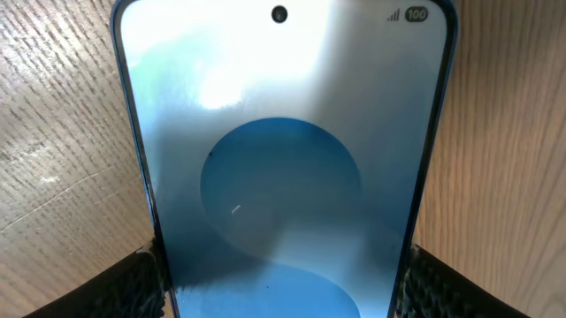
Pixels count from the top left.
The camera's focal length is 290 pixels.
The gripper should point straight at the phone near (284, 89). How far must it move in each in-plane direction? No need to be exact.
Lining the jaws up with the phone near (284, 89) requires a translation of 1 mm to the right and 57 mm up.

